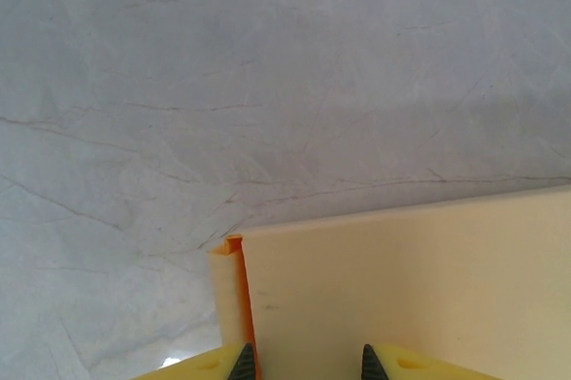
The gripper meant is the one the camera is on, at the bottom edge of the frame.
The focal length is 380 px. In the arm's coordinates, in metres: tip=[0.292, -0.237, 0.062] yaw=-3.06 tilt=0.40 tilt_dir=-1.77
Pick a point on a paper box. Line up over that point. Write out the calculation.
Paper box: pixel (437, 277)
Going straight down, the gripper lands at: (307, 359)
Error right in the picture ≈ 0.034 m
Error up in the picture ≈ 0.020 m
Picture right, in the arm's axes = (cos(yaw), sin(yaw)) = (cos(-3.06), sin(-3.06)) = (-0.997, -0.082)
Picture up, in the arm's axes = (-sin(yaw), cos(yaw)) = (0.082, -0.997)
Move = error right × picture right + error up × picture up = 0.034 × (-0.997, -0.082) + 0.020 × (0.082, -0.997) = (-0.032, -0.023) m
Target = tip + move = (0.292, -0.237) + (-0.032, -0.023) = (0.260, -0.260) m
Length of the move = √((-0.032)² + (-0.023)²) = 0.039 m
Lined up before moving (within 0.02 m)? 0.039 ≥ 0.02, so no
